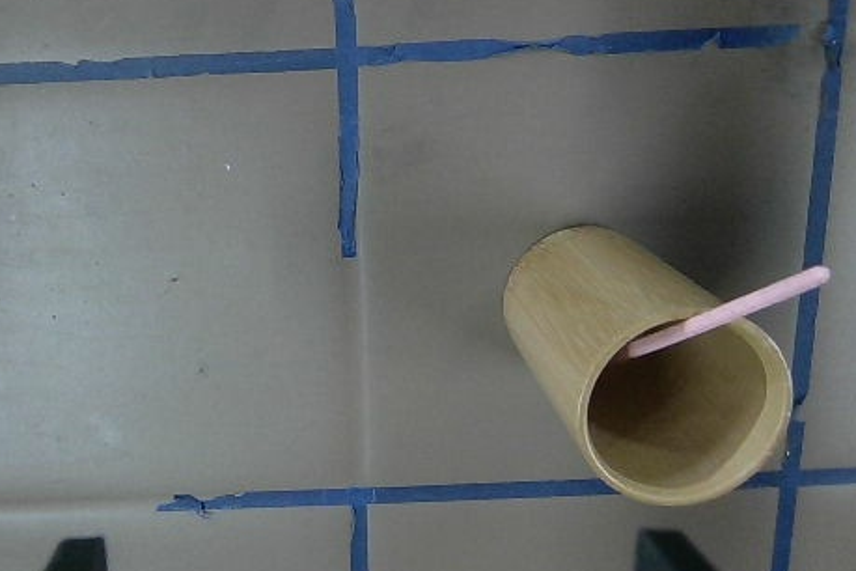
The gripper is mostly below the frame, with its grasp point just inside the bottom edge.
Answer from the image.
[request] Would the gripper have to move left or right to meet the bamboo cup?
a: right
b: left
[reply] a: right
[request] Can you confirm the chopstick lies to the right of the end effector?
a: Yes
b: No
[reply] a: Yes
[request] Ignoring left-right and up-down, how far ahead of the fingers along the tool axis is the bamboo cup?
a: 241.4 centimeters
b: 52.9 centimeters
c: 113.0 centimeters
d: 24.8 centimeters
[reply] d: 24.8 centimeters
